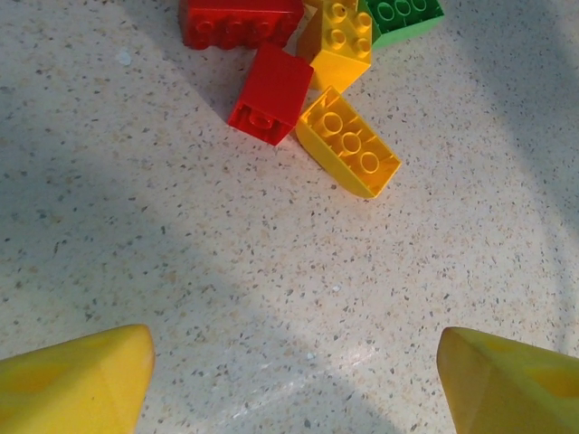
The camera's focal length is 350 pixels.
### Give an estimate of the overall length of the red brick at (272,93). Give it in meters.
0.048

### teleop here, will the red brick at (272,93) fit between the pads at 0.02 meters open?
no

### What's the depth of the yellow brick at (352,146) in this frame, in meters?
0.211

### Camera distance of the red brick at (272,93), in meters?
0.180

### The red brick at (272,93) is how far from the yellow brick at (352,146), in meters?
0.059

